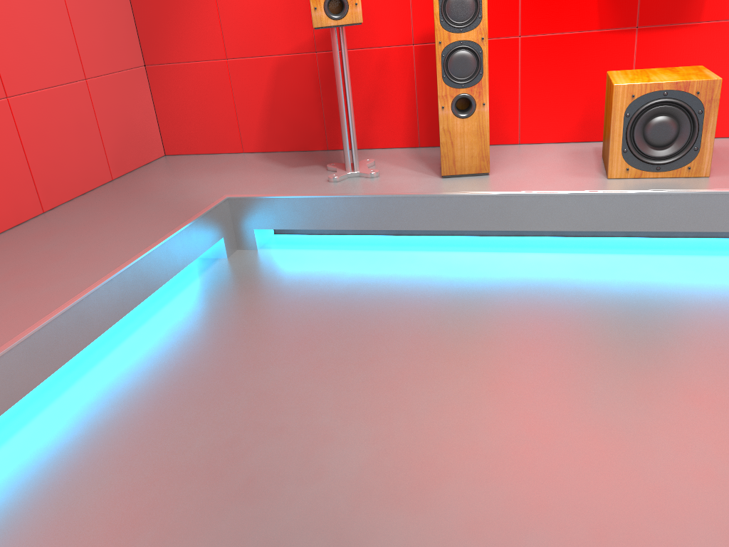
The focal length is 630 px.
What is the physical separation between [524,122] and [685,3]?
0.81 metres

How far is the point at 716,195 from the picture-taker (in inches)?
87.6

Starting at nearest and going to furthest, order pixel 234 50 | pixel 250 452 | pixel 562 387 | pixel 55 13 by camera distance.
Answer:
pixel 250 452 < pixel 562 387 < pixel 55 13 < pixel 234 50

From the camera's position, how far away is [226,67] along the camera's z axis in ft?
11.0

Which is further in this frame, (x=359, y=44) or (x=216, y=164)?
(x=216, y=164)

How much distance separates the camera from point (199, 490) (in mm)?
1458

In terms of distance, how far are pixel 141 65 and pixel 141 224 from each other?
1351mm

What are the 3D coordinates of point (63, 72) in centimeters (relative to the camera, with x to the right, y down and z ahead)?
(-138, -92, 289)

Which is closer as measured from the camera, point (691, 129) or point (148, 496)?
point (148, 496)

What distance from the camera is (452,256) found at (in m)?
2.55

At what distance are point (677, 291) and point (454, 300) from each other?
74 cm

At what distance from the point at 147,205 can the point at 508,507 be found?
2.06 meters

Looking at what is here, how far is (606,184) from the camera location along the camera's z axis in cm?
242

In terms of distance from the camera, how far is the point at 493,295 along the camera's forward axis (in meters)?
2.21

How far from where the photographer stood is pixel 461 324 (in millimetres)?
2043

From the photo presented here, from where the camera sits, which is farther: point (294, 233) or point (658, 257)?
point (294, 233)

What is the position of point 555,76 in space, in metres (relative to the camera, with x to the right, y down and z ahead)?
(0.89, -0.91, 2.93)

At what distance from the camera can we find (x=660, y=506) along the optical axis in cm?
129

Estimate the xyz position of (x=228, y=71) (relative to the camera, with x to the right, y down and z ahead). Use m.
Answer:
(-0.72, -1.07, 3.35)

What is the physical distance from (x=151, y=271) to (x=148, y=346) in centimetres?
29

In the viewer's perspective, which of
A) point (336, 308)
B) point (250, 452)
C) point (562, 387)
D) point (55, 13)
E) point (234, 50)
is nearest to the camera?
point (250, 452)

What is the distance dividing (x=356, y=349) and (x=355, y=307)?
0.29m

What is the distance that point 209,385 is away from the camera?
1856 millimetres
